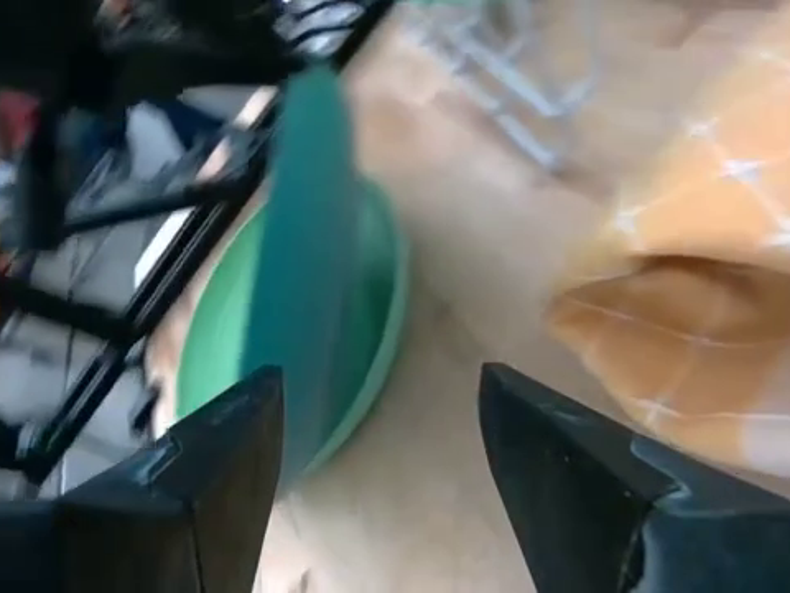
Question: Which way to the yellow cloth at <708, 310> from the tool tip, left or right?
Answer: The answer is right.

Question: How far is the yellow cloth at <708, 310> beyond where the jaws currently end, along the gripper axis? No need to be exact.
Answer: Around 10 centimeters to go.

